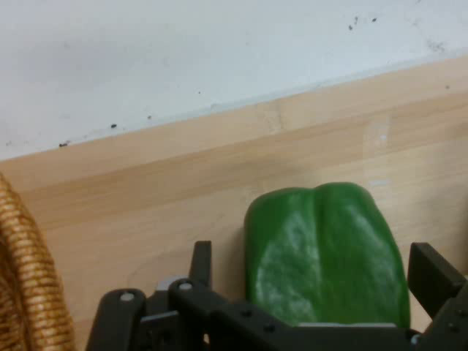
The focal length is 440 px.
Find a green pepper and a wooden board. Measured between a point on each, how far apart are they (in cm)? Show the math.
Green pepper: at (324, 263), depth: about 16.8 cm
Wooden board: at (122, 205), depth: about 23.5 cm
Offset in the image plane: about 9.5 cm
Depth offset = 23.5 - 16.8 = 6.7 cm
Distance = sqrt(offset in the image plane^2 + depth offset^2) = sqrt(9.5^2 + 6.7^2) = 11.6 cm
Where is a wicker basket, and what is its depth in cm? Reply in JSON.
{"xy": [34, 316], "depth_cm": 14.5}
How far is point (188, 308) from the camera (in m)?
0.12
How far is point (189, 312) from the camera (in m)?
0.12
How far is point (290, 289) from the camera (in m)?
0.17
